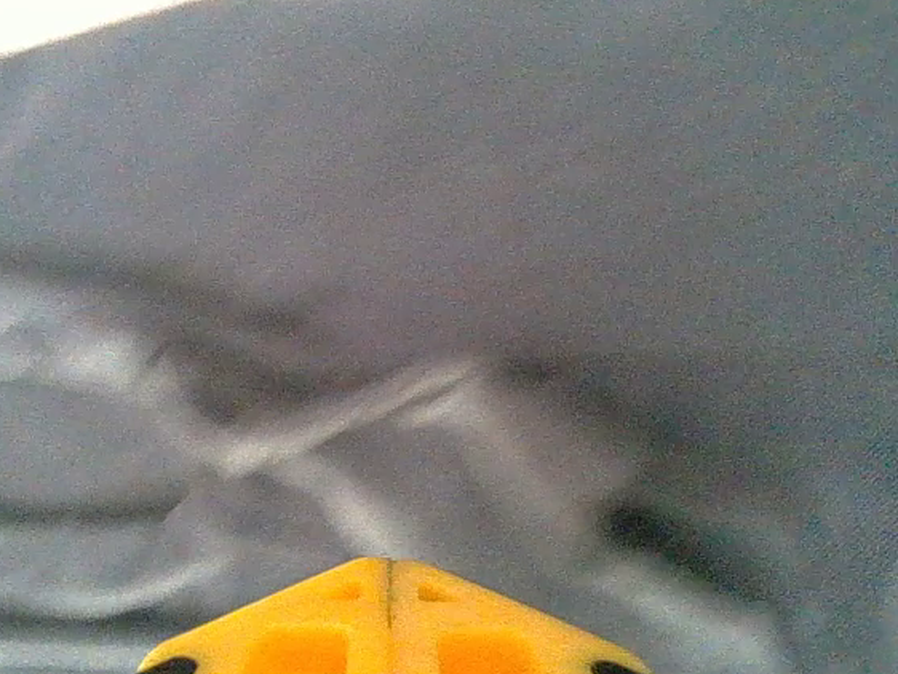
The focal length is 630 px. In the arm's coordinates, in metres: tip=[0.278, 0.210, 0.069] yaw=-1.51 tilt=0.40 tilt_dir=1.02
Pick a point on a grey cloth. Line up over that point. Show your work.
Grey cloth: pixel (630, 186)
Where the gripper would land: (472, 455)
Error right in the picture ≈ 0.030 m
Error up in the picture ≈ 0.059 m
Picture right, in the arm's axes = (cos(yaw), sin(yaw)) = (cos(-1.51), sin(-1.51)) = (0.061, -0.998)
Picture up, in the arm's axes = (-sin(yaw), cos(yaw)) = (0.998, 0.061)
Move = error right * picture right + error up * picture up = 0.030 * (0.061, -0.998) + 0.059 * (0.998, 0.061) = (0.061, -0.026) m
New position = tip + move = (0.278, 0.210) + (0.061, -0.026) = (0.339, 0.184) m
Length of the move = sqrt(0.061^2 + (-0.026)^2) = 0.066 m
Lined up before moving (within 0.02 m)? 0.066 >= 0.02, so no
